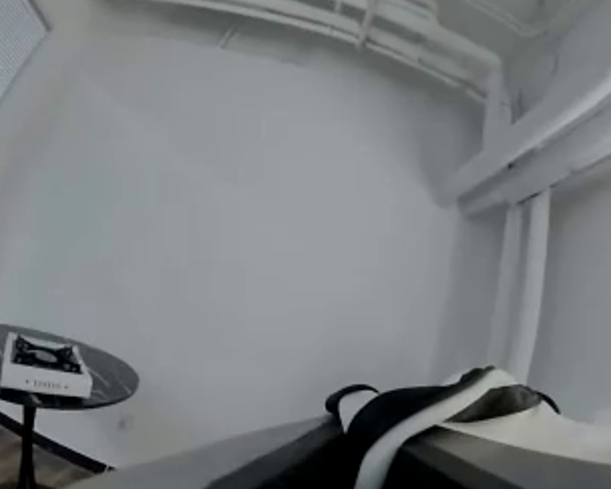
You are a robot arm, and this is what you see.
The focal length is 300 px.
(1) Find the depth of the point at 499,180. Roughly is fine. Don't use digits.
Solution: Five feet
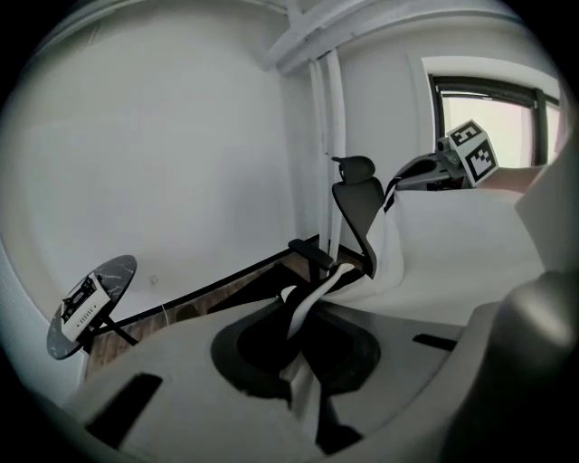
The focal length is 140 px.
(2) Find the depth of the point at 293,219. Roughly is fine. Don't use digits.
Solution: Five feet
